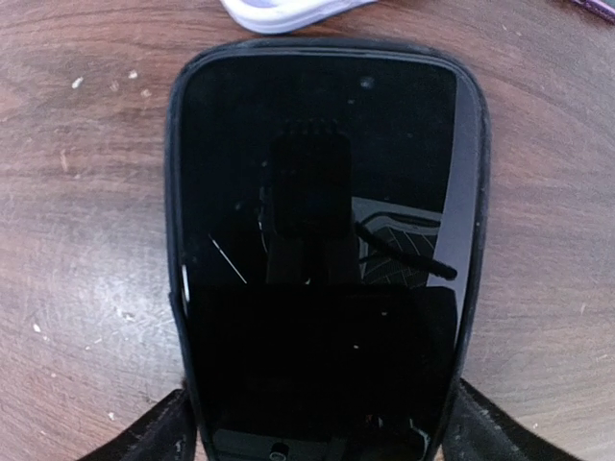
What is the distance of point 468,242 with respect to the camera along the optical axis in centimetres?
7.9

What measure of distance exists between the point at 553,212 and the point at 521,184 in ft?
0.055

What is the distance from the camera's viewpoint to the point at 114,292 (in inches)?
3.36

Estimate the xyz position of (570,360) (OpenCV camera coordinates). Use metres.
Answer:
(0.101, 0.052, 0.092)

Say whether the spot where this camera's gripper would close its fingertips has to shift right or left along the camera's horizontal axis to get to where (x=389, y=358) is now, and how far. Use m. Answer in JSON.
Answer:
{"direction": "right", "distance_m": 0.019}

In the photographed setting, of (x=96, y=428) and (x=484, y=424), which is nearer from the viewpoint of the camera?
(x=484, y=424)

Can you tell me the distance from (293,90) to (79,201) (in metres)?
0.070

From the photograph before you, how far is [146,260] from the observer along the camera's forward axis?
0.084 m

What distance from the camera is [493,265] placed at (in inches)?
3.34

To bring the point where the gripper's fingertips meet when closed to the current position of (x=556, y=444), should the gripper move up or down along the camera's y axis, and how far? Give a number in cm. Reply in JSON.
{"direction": "down", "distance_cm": 4.9}

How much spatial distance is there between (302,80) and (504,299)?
0.279 ft

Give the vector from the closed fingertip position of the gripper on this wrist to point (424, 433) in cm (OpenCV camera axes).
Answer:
(3.2, 0.8, -1.1)

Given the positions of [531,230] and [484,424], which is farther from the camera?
[531,230]

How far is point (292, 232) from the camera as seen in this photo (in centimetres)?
7.6

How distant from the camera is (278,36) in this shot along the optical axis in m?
0.074

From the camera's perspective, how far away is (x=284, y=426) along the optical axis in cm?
8.0

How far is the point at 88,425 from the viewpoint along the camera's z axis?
9.5 centimetres

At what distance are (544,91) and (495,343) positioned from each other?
3.19 inches

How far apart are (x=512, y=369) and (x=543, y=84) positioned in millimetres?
95

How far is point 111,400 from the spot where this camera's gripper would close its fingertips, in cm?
7.5

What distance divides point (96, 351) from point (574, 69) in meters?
0.187

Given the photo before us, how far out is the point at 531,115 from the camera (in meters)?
0.078

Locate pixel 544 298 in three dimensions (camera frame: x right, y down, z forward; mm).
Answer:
(77, 23, 87)

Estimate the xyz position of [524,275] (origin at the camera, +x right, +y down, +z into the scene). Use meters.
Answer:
(0.066, 0.015, 0.086)
